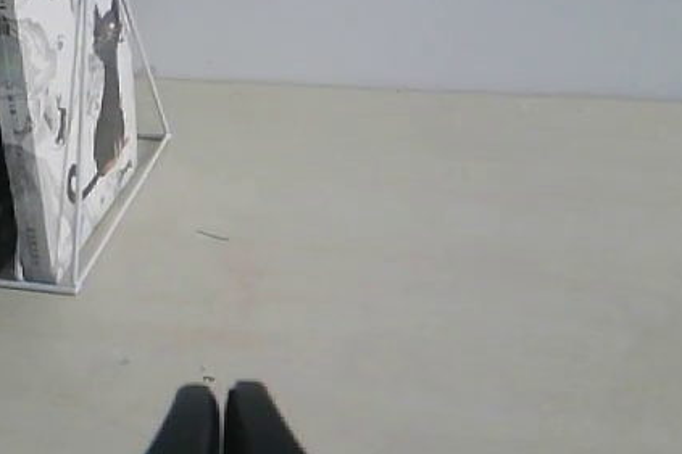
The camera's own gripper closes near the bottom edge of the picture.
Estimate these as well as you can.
the rack seen at (110, 224) lateral offset from jaws: Left: 2.7 in
the rack seen at (110, 224) approach depth from the jaw tips: 14.8 in
